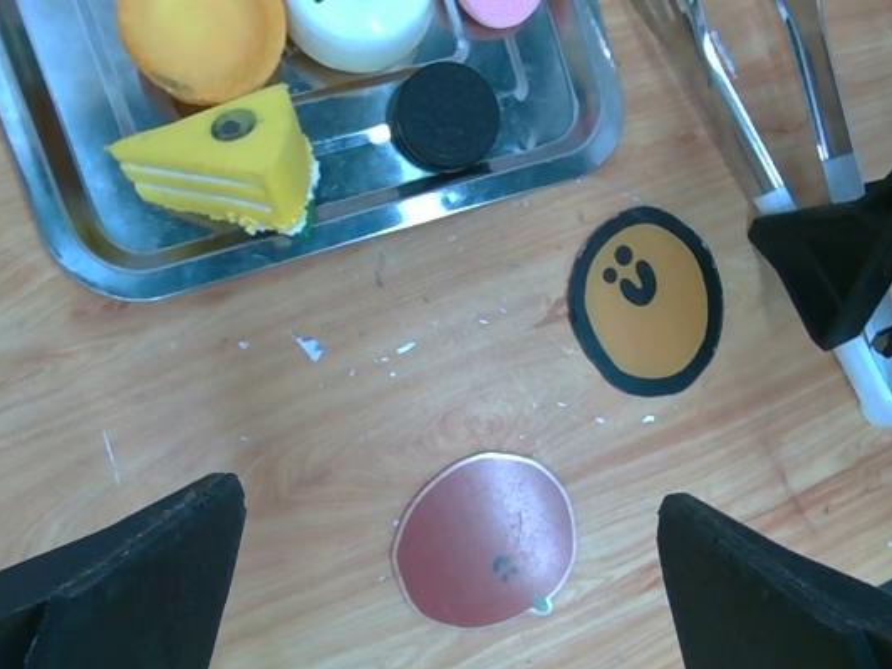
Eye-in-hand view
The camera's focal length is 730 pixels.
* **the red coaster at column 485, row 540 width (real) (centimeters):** 8.7
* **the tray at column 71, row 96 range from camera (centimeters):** 28.9
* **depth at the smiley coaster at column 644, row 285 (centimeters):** 35.3
